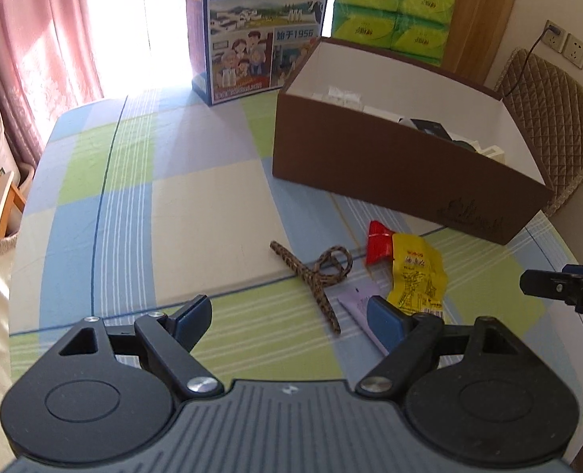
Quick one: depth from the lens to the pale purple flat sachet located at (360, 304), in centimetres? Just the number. 27.9
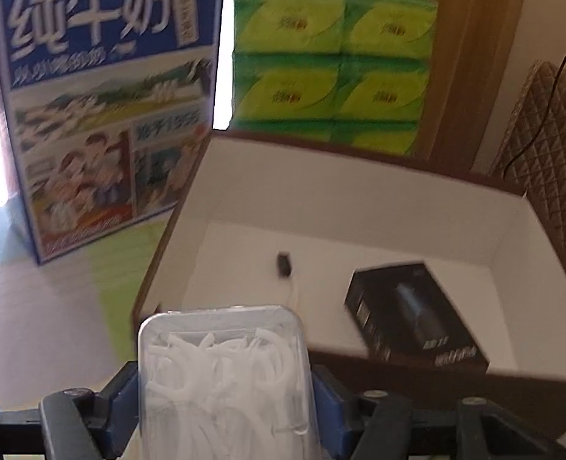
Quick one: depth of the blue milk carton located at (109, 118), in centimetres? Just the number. 38.9
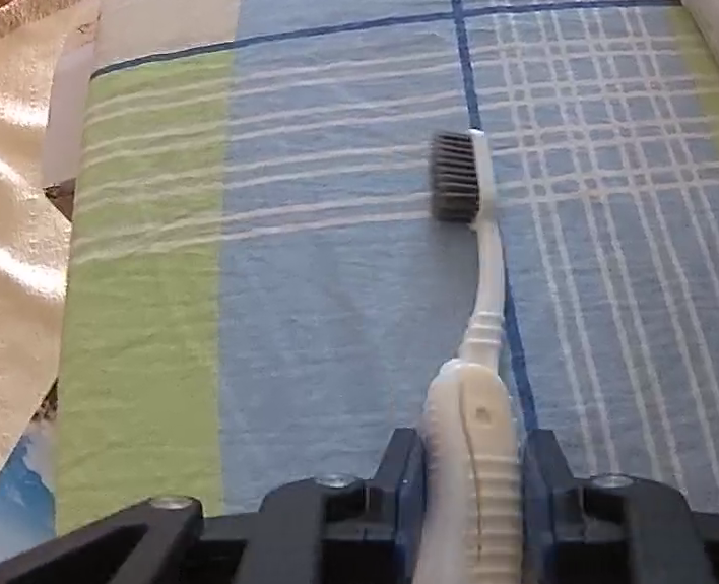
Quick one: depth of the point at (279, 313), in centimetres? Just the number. 20.1
